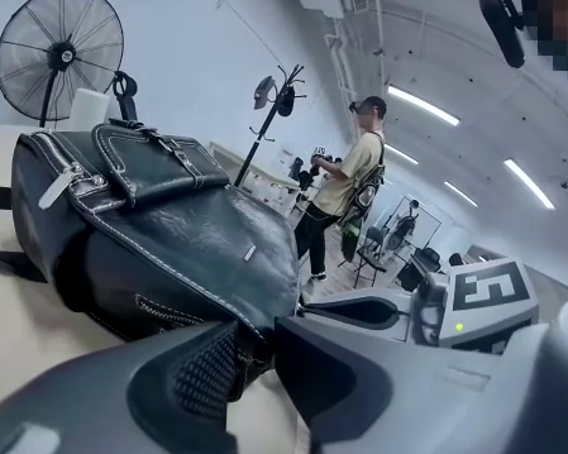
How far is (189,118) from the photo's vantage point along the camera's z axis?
5.329ft

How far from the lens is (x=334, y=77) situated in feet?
10.460

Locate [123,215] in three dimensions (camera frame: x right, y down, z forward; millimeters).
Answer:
(-108, -8, 102)

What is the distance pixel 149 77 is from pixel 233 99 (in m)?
1.022

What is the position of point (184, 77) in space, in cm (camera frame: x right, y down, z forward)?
(-85.5, -137.8, 132.5)

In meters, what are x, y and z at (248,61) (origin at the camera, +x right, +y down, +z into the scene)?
(-0.335, -1.899, 1.757)

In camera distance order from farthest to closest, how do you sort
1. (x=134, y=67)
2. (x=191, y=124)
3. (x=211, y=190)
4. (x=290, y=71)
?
(x=290, y=71) > (x=191, y=124) > (x=134, y=67) > (x=211, y=190)

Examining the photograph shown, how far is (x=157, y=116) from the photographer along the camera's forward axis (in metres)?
1.342

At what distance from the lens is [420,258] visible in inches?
96.67

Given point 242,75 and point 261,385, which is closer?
point 261,385

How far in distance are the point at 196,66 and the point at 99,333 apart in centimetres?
212.0

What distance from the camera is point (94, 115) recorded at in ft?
0.650

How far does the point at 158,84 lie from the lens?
1.175m

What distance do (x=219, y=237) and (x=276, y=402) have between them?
0.178 metres

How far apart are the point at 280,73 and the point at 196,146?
9.340ft

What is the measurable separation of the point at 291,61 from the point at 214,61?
1.320 meters

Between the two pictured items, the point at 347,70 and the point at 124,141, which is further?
the point at 347,70

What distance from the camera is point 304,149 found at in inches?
151.12

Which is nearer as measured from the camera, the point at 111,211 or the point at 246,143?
the point at 111,211

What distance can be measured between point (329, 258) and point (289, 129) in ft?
7.313

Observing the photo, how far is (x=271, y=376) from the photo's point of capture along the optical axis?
175 millimetres

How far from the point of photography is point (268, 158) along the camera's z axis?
3.118 metres

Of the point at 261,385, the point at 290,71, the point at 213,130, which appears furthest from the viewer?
the point at 290,71
